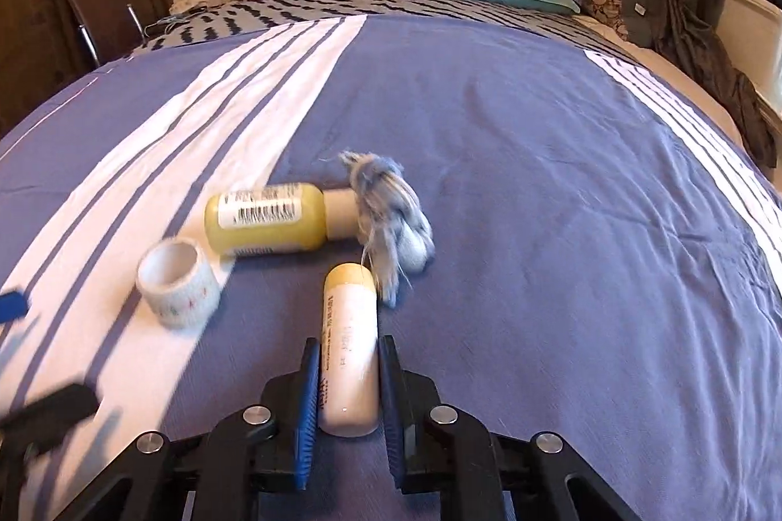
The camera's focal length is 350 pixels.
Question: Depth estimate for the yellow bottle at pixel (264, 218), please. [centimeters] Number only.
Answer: 15.0

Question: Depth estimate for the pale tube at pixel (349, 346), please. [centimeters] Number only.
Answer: 11.1

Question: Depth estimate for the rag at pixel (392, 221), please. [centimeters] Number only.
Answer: 13.4

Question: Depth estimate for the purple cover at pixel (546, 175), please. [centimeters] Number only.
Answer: 19.3

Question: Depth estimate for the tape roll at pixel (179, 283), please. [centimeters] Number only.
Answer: 12.3

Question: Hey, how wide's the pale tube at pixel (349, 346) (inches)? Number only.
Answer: 0.7

